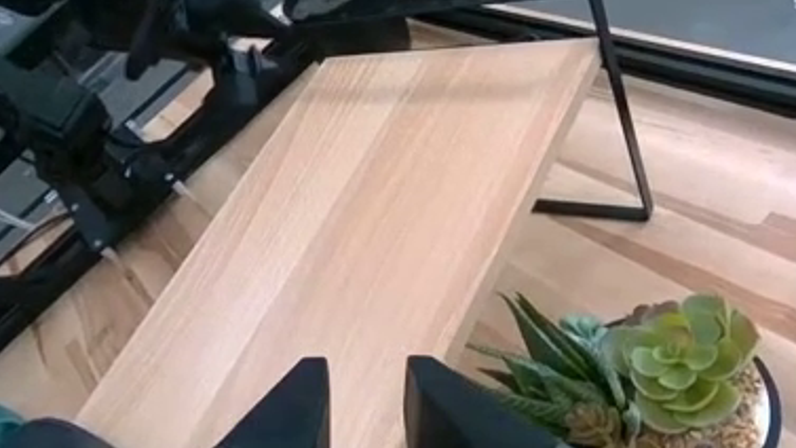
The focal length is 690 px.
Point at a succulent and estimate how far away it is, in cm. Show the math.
Position in the image: (678, 349)
Opposite edges: (635, 390), (750, 323)
Apparent size = √((750 - 635)² + (390 - 323)²) = 133 px
Physical size ≈ 6.0 cm
Depth = focal length · physical size / apparent size = 690 · 6.0 / 133 = 31.1 cm
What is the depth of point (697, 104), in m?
0.50
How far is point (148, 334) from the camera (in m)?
0.40
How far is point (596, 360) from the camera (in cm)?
30.7
